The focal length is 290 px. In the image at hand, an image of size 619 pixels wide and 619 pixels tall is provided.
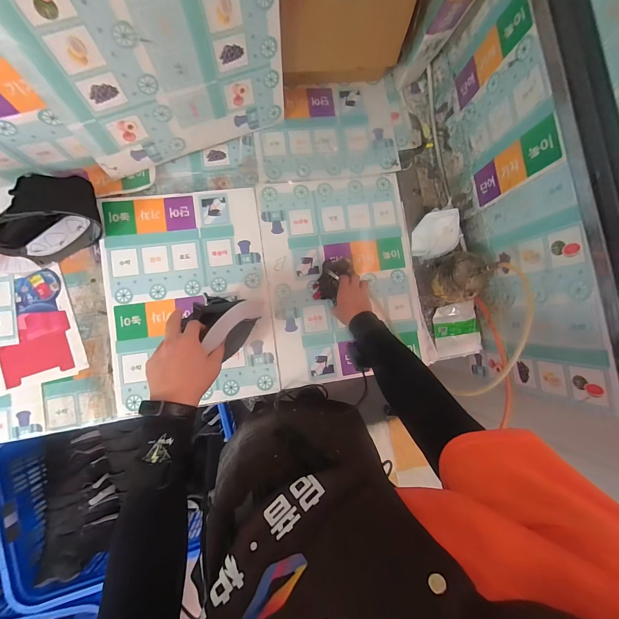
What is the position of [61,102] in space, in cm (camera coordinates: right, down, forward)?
(-46.1, -38.5, 54.5)

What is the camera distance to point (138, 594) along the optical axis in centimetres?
31.0

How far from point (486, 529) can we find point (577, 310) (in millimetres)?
510

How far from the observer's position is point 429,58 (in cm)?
77.5

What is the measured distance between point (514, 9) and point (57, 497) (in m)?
1.950

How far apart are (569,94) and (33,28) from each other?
34.53 inches

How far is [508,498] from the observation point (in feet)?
0.817

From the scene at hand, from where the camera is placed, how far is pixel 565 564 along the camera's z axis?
193 mm

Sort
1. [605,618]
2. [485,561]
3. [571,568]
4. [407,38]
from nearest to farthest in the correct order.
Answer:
[605,618] < [571,568] < [485,561] < [407,38]

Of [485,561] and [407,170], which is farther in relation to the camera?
[407,170]

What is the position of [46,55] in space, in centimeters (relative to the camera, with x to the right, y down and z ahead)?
(-43.0, -41.5, 47.8)

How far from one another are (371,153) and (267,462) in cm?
79.3

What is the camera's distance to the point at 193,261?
0.748 meters

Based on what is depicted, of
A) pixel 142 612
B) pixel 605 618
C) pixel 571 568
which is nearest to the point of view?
pixel 605 618

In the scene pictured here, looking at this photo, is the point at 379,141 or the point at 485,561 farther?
the point at 379,141

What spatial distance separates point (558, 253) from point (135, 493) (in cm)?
79.1

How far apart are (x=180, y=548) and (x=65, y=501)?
1.163 meters

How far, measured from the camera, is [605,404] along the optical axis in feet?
1.751

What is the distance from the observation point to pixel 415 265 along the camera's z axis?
32.31 inches

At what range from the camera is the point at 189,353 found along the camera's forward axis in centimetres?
42.2

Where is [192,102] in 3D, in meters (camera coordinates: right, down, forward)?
(-0.265, -0.469, 0.664)

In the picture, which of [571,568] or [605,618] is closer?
[605,618]

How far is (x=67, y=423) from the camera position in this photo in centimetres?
70.2
